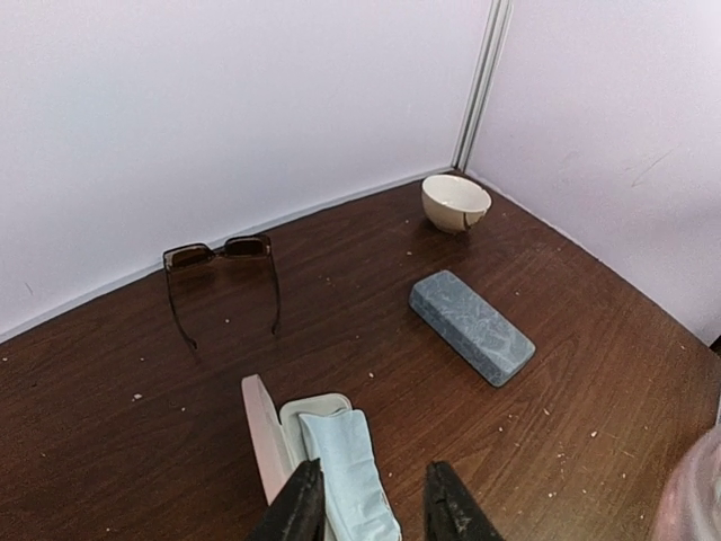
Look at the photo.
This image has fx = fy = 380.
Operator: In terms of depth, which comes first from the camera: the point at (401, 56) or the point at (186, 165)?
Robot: point at (186, 165)
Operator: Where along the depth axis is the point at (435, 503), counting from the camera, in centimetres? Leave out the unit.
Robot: 7.6
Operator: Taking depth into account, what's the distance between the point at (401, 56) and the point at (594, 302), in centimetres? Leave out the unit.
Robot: 52.2
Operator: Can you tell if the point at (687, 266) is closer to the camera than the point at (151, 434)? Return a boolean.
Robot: False
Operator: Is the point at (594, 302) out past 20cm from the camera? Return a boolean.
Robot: True
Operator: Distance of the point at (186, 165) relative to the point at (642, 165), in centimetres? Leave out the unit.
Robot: 74.8
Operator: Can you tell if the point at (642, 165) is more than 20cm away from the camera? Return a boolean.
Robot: True
